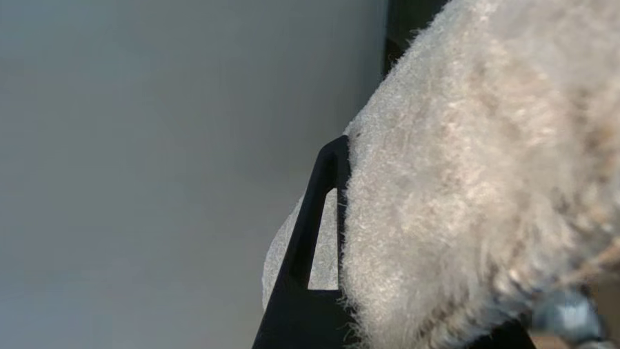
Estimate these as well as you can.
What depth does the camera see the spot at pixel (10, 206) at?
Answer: 19.7 cm
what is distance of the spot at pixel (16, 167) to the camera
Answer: 19.0 cm
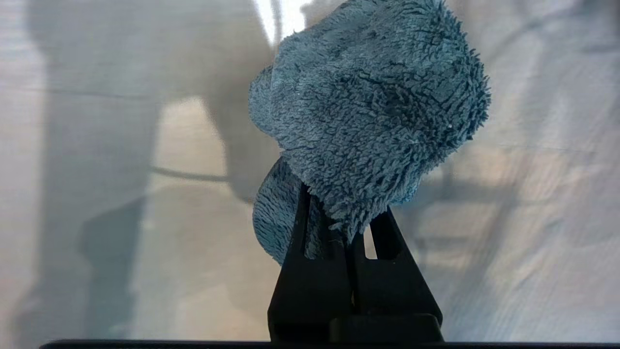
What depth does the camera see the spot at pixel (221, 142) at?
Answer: 27.7 cm
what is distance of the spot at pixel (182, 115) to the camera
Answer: 26.4 cm
